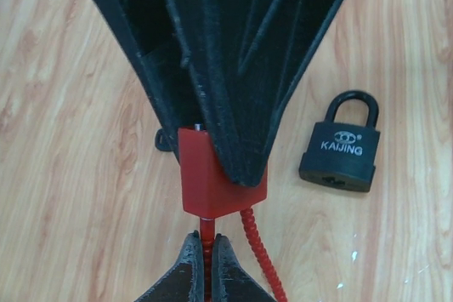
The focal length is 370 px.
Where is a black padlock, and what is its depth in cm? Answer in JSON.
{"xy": [337, 158], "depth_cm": 28.7}
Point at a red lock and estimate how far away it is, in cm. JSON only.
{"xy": [215, 198], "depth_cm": 12.2}
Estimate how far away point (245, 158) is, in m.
0.118
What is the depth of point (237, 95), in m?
0.108
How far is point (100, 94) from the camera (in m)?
0.420
